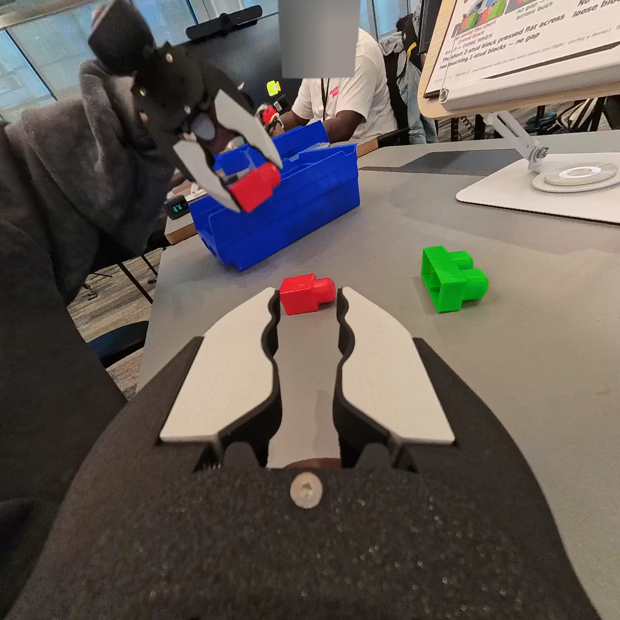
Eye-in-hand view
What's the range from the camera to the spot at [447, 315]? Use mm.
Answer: about 226 mm
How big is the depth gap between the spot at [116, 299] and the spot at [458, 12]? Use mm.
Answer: about 2483 mm
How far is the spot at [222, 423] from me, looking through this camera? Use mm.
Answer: about 65 mm
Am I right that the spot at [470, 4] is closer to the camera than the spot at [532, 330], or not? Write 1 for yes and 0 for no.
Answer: 0
